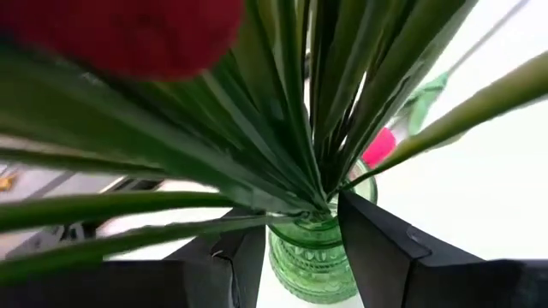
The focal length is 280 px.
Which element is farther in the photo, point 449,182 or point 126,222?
point 126,222

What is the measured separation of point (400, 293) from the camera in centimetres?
6.3

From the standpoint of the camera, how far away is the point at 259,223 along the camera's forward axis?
3.35 inches

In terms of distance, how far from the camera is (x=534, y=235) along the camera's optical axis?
0.652ft

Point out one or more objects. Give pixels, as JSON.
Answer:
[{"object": "green glass vase", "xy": [312, 257]}, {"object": "green stems", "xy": [300, 128]}]

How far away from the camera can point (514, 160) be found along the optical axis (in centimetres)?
23.0

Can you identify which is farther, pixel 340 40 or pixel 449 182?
pixel 449 182

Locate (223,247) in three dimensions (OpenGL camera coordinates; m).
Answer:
(-0.012, -0.021, -0.064)

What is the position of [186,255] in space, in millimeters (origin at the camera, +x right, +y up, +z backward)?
(-20, -21, -60)

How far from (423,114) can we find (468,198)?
3.54 inches

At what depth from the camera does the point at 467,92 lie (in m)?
0.274

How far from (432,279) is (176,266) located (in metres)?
0.046

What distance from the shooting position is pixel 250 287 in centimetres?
7.8

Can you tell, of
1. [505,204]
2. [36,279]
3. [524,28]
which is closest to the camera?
[36,279]

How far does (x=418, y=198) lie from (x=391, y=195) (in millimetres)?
21

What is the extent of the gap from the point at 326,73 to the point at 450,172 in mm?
206

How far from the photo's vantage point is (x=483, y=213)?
0.214 metres

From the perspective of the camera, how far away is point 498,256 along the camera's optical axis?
0.197 meters
